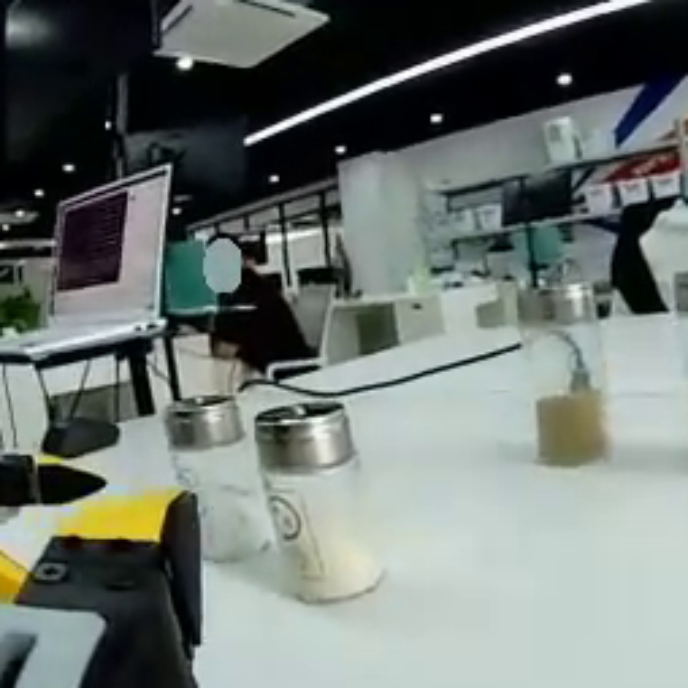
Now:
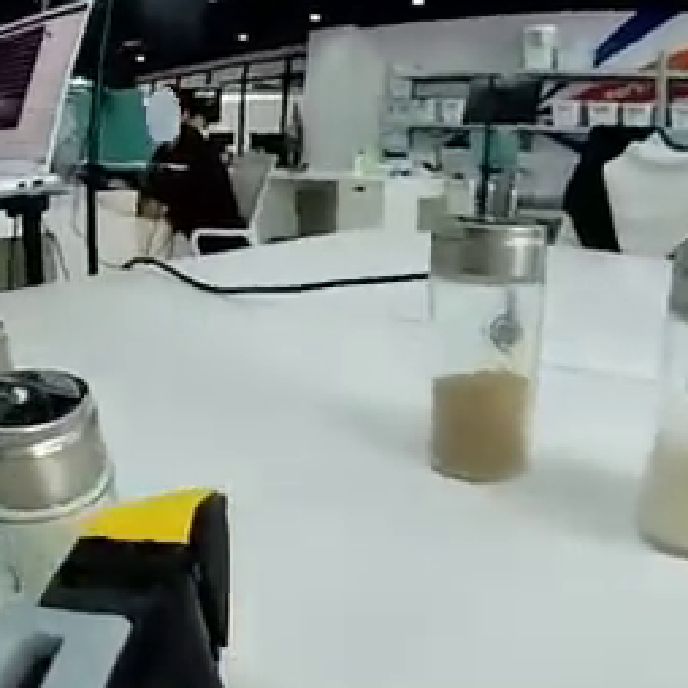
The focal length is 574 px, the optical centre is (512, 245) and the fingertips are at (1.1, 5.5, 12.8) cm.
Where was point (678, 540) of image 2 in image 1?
out of view
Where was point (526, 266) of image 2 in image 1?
[584, 310]
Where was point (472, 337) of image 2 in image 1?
[558, 370]
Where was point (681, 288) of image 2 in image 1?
[686, 298]
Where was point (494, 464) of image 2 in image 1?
[585, 452]
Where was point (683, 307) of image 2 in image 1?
[685, 309]
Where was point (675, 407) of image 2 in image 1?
out of view
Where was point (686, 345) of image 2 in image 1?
out of view
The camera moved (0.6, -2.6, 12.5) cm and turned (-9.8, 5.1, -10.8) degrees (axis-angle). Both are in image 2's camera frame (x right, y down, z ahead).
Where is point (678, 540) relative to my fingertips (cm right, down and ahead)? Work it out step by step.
Match in image 1: out of view, so can't triangulate
Depth ≈ 19.9 cm
Right of the camera ≈ 6.6 cm
Down from the camera ≈ 11.7 cm
Offset = (right, down, depth) − fingertips = (6.6, 11.7, 19.9) − (1.1, 5.5, 12.8) = (5.5, 6.2, 7.1) cm
Is that point where the fingertips would close? no
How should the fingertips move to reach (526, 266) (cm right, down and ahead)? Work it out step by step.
Match in image 1: (584, 310)
Lens distortion: small
With the camera's turn undone = (584, 310) rotated by (9.8, -5.1, 10.8) degrees = (528, 219)
Parallax in y = 219 − 266 = -47 px
Pixels from centre = 219 − 245 = -26 px
Depth = (focal length × move down − pixels from centre × move ahead) / parallax = (574 × (-2.6) − (-26) × 12.5) / (-47) = (-1492.4 − (-325)) / (-47) = -1167.4 / (-47) = 24.8 cm
Right of the camera = (x − centre x) × depth / focal length = (526 − 512) × 24.8 / 574 = 0.6 cm
Down from the camera = (y − centre y) × depth / focal length = (266 − 245) × 24.8 / 574 = 0.9 cm
Offset = (right, down, depth) − fingertips = (0.6, 0.9, 24.8) − (1.1, 5.5, 12.8) = (-0.5, -4.6, 12.0) cm
Is that point where the fingertips would close? no
